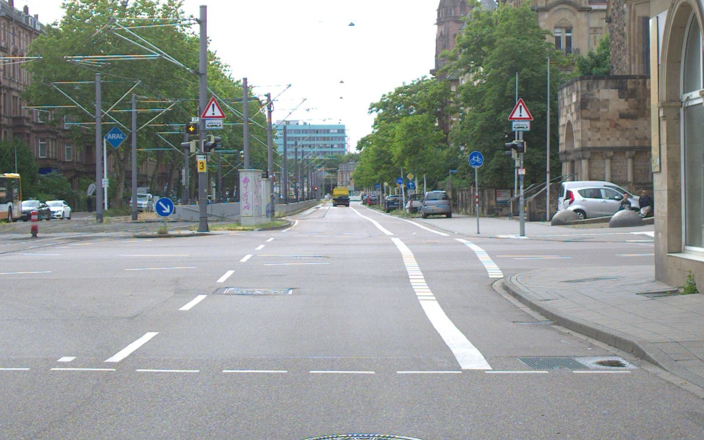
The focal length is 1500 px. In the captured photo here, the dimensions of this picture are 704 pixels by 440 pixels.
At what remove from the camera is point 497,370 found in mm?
12495

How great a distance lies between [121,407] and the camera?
1013 cm

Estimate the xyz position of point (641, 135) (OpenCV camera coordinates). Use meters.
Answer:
(13.81, -4.02, 71.86)

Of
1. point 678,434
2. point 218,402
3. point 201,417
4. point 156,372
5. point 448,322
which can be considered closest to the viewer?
point 678,434

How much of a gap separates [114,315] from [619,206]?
159ft

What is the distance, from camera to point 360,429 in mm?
9444

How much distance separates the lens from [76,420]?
955cm

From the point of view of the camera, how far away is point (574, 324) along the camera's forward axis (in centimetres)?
1785

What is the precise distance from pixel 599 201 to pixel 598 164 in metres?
8.35

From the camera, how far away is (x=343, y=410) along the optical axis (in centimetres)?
1011

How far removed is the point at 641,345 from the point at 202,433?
593 centimetres

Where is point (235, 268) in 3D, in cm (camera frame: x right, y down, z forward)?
(-215, 90, 2786)

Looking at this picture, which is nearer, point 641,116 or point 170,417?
point 170,417

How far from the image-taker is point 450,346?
576 inches

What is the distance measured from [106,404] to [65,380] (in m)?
1.46

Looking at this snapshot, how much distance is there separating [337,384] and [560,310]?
7.87 m

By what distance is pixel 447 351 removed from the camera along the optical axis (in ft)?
46.8

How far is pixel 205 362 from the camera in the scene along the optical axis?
42.8 ft

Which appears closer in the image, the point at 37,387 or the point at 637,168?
the point at 37,387

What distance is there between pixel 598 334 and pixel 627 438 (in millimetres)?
7352

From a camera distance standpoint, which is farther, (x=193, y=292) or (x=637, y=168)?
(x=637, y=168)

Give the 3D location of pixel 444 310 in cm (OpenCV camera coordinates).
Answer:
(122, 119, 1997)

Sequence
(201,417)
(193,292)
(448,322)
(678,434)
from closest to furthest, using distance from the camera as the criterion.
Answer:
(678,434), (201,417), (448,322), (193,292)
